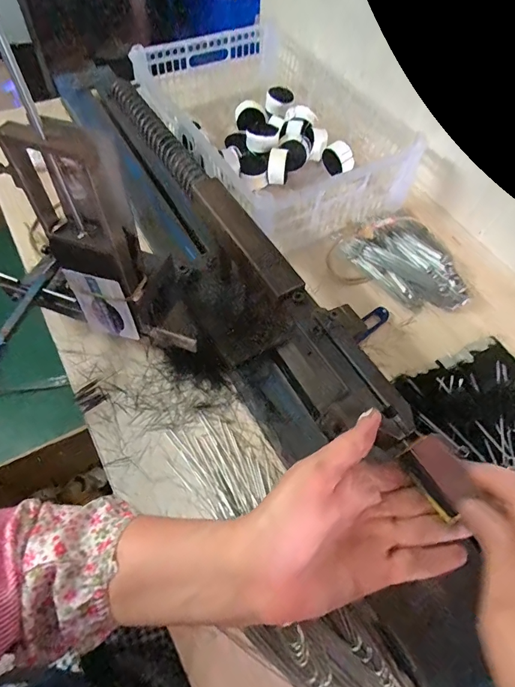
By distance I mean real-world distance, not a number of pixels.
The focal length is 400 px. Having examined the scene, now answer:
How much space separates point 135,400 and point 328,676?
30.9 centimetres

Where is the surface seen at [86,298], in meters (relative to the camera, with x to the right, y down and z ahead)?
(-0.159, -0.042, 0.376)

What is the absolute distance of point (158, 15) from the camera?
1.748m

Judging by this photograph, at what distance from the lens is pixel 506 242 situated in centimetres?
58.0

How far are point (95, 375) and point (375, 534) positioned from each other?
1.139 feet

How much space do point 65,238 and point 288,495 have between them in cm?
26.0

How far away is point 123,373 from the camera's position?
0.469 metres

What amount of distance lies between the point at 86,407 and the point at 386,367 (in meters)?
0.347

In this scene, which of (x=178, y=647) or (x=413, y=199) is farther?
(x=413, y=199)

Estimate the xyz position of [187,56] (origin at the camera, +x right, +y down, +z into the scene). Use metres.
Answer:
(-0.112, -0.458, 0.645)

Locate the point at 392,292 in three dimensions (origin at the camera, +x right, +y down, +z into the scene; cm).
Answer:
(18.4, -7.0, 54.8)

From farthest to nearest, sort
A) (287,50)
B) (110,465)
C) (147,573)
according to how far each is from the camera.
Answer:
1. (287,50)
2. (110,465)
3. (147,573)

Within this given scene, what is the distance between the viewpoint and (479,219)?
58.6cm

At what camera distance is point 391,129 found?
630mm

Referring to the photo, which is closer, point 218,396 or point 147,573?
point 147,573

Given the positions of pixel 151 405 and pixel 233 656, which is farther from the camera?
pixel 151 405

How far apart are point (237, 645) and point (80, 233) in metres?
0.370

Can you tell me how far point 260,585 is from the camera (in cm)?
22.4

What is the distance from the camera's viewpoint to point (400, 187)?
58.9 centimetres

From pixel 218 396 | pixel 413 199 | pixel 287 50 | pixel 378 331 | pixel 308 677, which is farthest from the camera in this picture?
pixel 287 50

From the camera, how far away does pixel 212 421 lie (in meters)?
0.446

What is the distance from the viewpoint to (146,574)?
242 millimetres

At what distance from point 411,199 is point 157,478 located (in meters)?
0.531
